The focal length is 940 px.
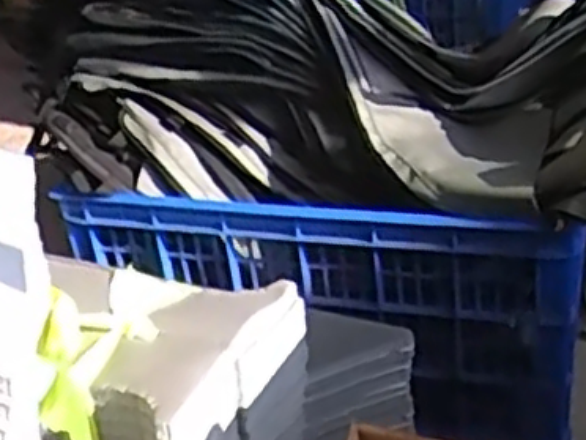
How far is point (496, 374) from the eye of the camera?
55.72 inches

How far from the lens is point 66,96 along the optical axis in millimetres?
1520

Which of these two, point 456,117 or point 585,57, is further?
point 456,117

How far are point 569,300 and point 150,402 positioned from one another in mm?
699

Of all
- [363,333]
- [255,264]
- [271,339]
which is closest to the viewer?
[271,339]

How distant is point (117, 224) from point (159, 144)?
0.14m

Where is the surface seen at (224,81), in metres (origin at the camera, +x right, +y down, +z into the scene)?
(-0.109, -0.221, 1.492)

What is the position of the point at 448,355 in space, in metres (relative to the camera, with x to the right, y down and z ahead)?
(0.238, 0.207, 1.429)

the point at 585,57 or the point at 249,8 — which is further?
the point at 249,8

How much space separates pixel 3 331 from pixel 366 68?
3.164 feet

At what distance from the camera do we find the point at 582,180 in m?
1.20

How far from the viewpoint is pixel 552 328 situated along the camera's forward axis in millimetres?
1349

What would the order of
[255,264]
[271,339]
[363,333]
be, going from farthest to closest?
[255,264], [363,333], [271,339]

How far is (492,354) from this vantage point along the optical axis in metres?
1.41

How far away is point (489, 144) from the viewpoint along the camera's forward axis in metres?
1.41

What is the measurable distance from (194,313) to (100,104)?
0.64 m

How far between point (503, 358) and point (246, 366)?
598 mm

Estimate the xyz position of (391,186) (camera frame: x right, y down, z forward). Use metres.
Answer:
(0.143, -0.048, 1.353)

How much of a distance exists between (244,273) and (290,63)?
0.34 meters

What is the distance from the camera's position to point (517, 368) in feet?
4.61

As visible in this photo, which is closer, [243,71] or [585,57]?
[585,57]

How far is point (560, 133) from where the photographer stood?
131.1 cm

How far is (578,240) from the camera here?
4.071ft
